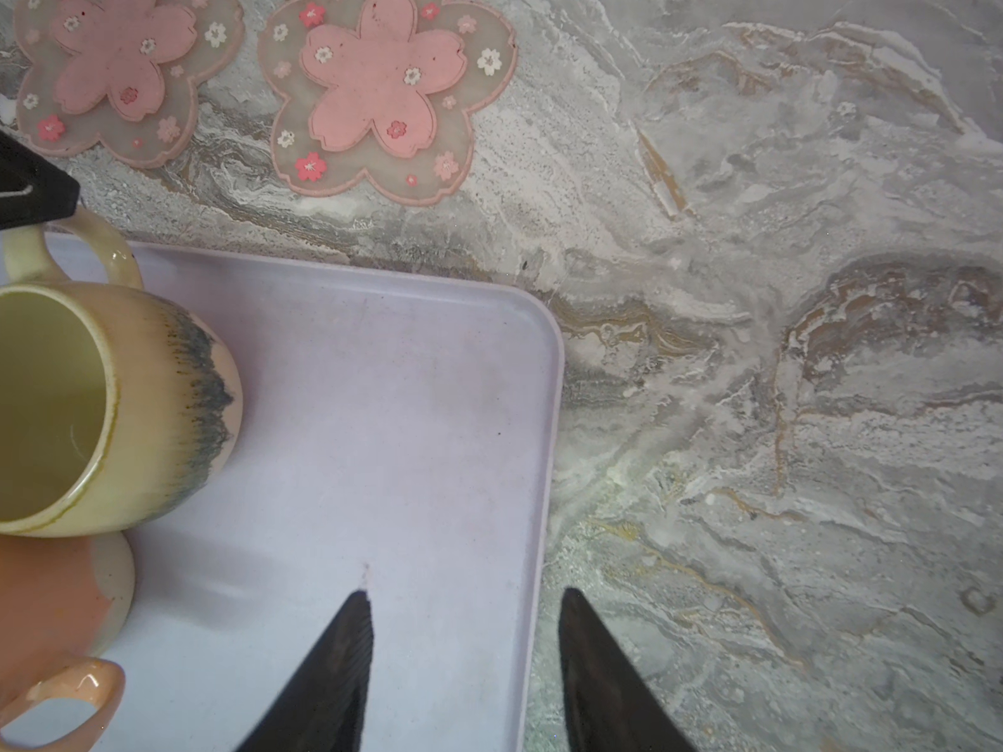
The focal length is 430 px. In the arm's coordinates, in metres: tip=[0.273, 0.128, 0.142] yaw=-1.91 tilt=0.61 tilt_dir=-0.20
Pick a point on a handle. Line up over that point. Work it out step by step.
Handle: pixel (89, 679)
Where the gripper would land: (480, 509)
Offset right in the picture: about -0.169 m
Offset up in the picture: about -0.063 m
Picture right, in the arm's axes = (cos(yaw), sin(yaw)) = (cos(-1.91), sin(-1.91)) = (-0.333, -0.943)
Picture up, in the arm's axes = (-sin(yaw), cos(yaw)) = (0.943, -0.333)
Move = offset right * picture right + offset up * picture up = -0.169 * (-0.333, -0.943) + (-0.063) * (0.943, -0.333) = (-0.003, 0.180) m
Goal = tip + move = (0.273, 0.128) + (-0.003, 0.180) = (0.270, 0.308) m
Length of the move = sqrt((-0.003)^2 + 0.180^2) = 0.180 m
Lined up to begin with (within 0.02 m)? 0.180 >= 0.02, so no
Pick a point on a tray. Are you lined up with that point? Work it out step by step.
Tray: pixel (380, 486)
Where the gripper would land: (480, 509)
Offset right in the picture: about -0.053 m
Offset up in the picture: about 0.010 m
Picture right, in the arm's axes = (cos(yaw), sin(yaw)) = (cos(-1.91), sin(-1.91)) = (-0.333, -0.943)
Picture up, in the arm's axes = (-sin(yaw), cos(yaw)) = (0.943, -0.333)
Move = offset right * picture right + offset up * picture up = -0.053 * (-0.333, -0.943) + 0.010 * (0.943, -0.333) = (0.027, 0.047) m
Goal = tip + move = (0.273, 0.128) + (0.027, 0.047) = (0.300, 0.175) m
Length of the move = sqrt(0.027^2 + 0.047^2) = 0.054 m
Lined up (within 0.02 m)? 0.054 >= 0.02, so no
